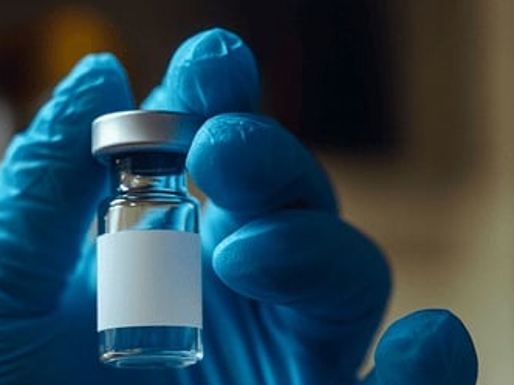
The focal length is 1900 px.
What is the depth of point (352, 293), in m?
0.345
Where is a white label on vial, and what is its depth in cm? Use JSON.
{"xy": [149, 279], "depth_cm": 30.4}
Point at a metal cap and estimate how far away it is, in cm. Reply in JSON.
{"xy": [143, 132], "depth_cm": 30.9}
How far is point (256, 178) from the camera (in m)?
0.324
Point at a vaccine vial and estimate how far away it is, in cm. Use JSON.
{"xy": [146, 241], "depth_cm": 30.4}
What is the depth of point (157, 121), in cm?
31.0
